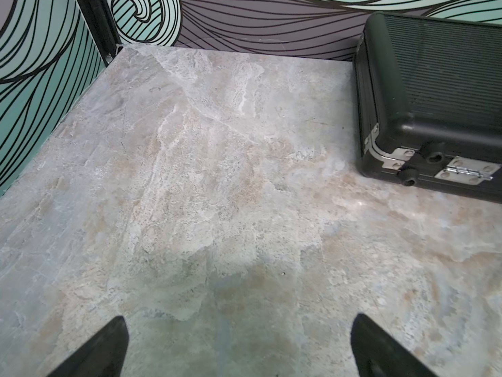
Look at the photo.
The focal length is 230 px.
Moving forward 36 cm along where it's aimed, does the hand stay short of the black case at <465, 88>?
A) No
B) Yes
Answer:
A
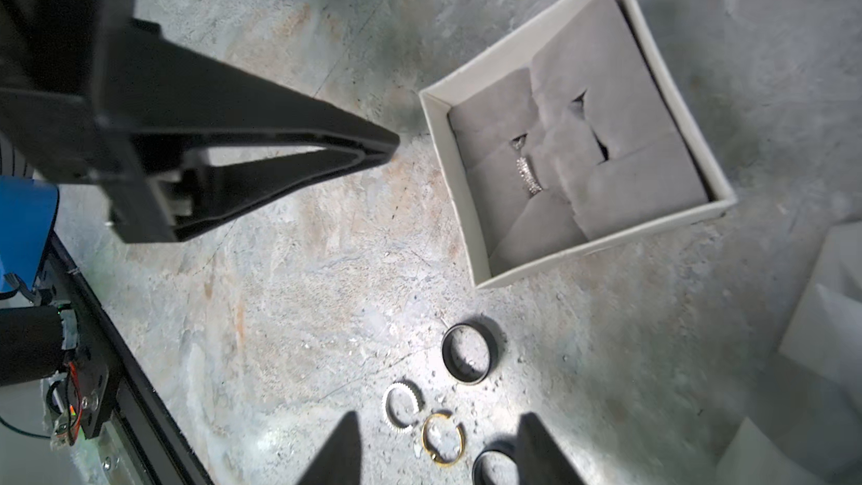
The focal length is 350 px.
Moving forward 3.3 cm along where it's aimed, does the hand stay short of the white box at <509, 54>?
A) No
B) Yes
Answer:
B
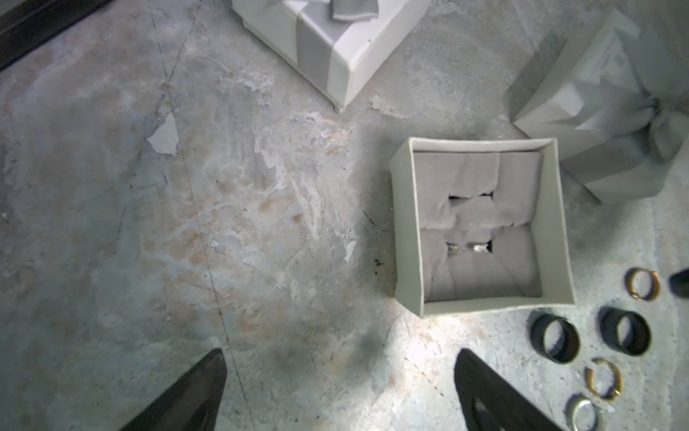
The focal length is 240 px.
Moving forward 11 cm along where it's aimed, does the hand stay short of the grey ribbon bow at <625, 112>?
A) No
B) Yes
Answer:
A
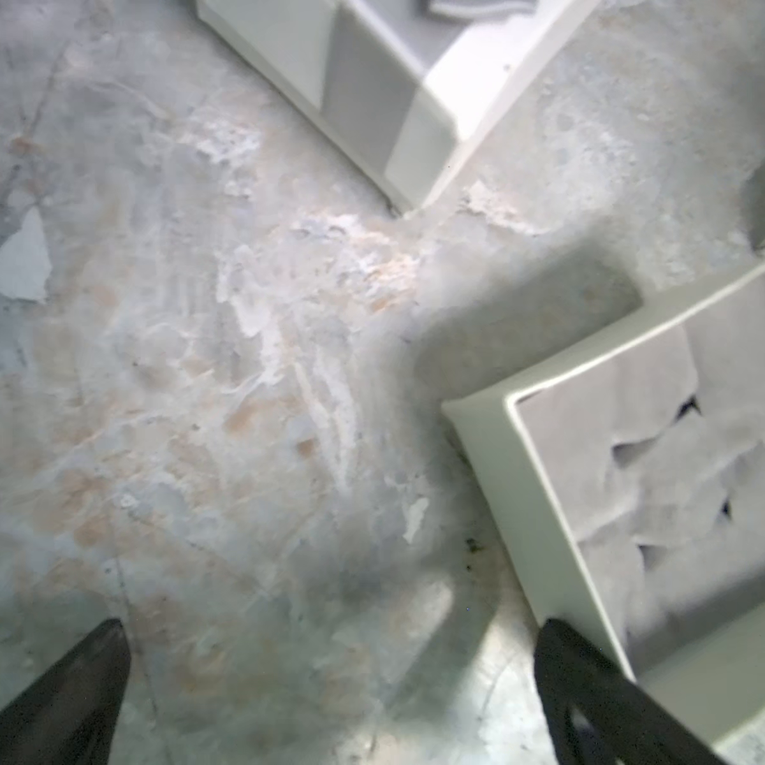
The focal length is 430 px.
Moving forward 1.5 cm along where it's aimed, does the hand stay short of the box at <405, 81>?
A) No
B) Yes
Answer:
B
